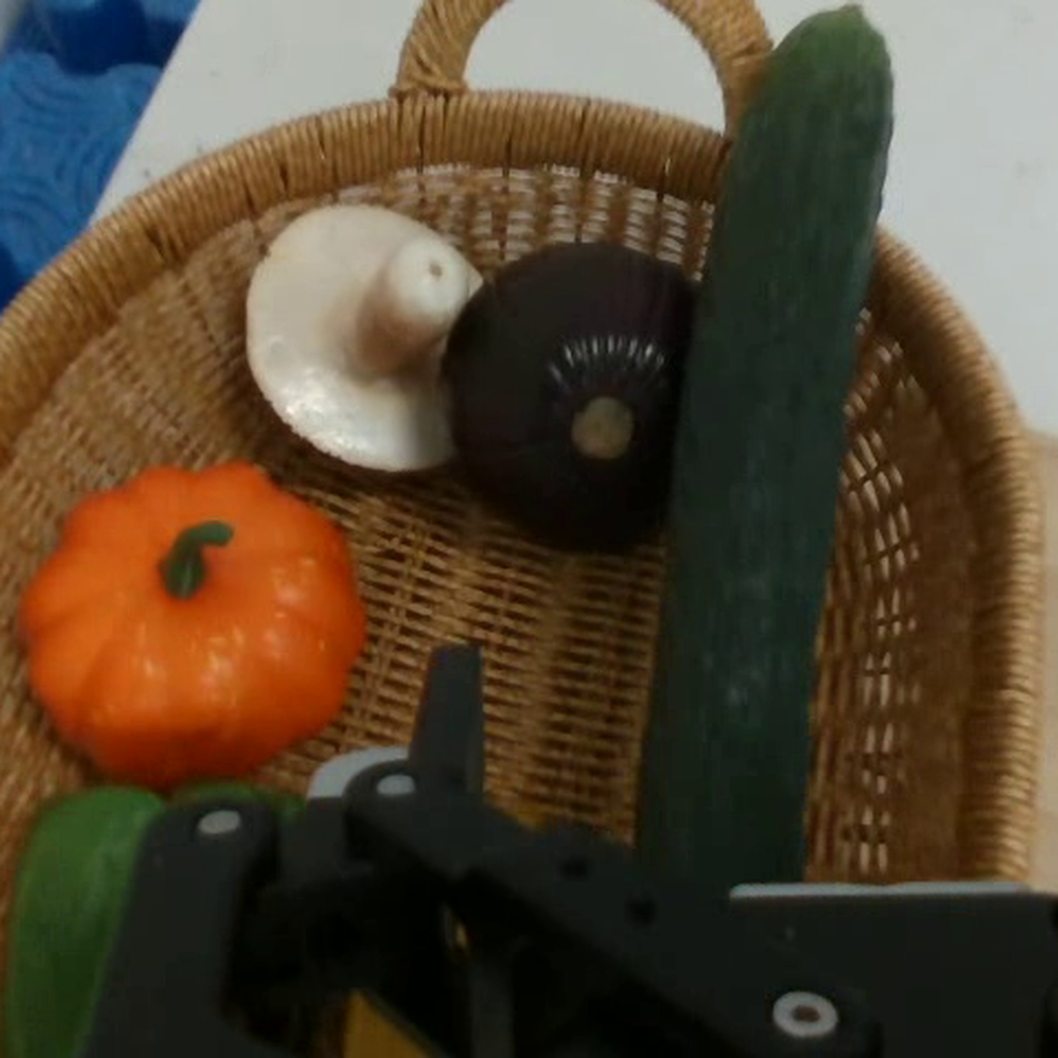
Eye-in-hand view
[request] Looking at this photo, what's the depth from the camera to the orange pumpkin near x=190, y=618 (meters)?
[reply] 0.317 m
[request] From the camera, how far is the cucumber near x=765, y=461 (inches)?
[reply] 11.6 in
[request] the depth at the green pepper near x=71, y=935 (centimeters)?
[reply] 26.8 cm
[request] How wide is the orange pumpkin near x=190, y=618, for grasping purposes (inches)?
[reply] 3.2 in
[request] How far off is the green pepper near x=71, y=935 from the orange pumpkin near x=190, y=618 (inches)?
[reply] 3.1 in
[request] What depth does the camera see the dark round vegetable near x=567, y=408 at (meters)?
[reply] 0.328 m
